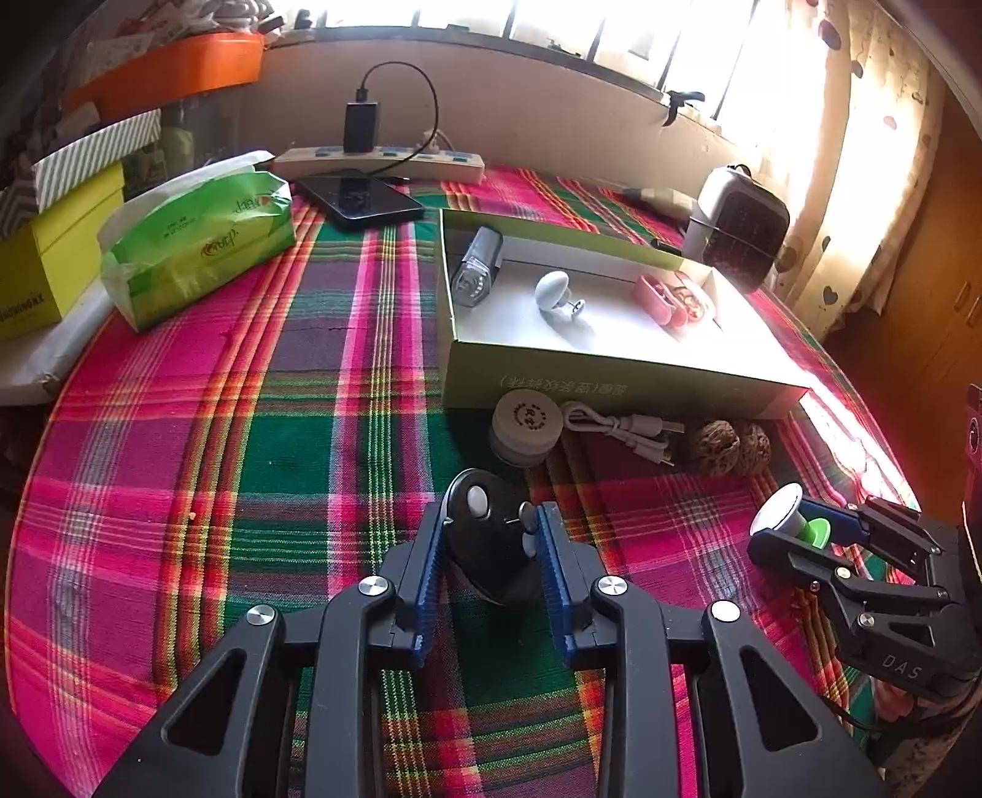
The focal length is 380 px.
For an arm entering from the right edge of the camera's view, which of the green-and-white spool or the black round gadget is first in line? Return JSON.
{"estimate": "the green-and-white spool"}
Rotate this image 180 degrees: would the green-and-white spool then appear higher than the white knob? Return JSON.
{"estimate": "yes"}
Suppose the white knob is pushed on its right side, camera view. Does it slide toward the green-and-white spool? Return JSON.
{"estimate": "no"}
In a nearest-first ordering of the white knob and the green-and-white spool by distance from the camera, would placing the green-and-white spool second be wrong or correct? Return JSON.
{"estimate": "wrong"}
Does reaching the white knob with the camera take a longer move than reaching the black round gadget? Return JSON.
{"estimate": "yes"}
Reading the picture downward from its upper edge, which comes last, the black round gadget or the white knob? Return JSON.
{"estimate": "the black round gadget"}
